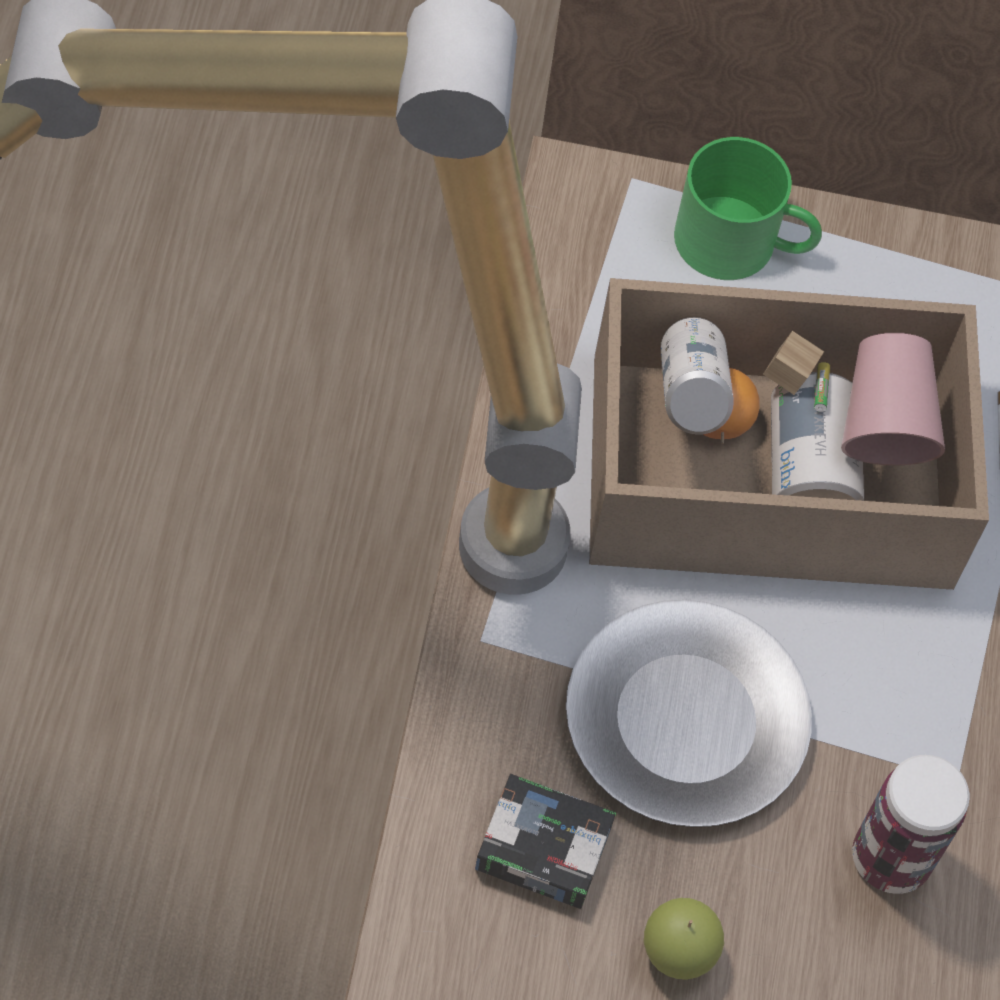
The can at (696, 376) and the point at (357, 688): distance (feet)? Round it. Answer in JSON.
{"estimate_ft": 4}
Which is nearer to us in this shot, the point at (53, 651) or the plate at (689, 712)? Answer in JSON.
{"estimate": "plate at (689, 712)"}
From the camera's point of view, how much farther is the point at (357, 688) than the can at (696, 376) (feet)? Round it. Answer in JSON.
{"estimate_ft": 3}
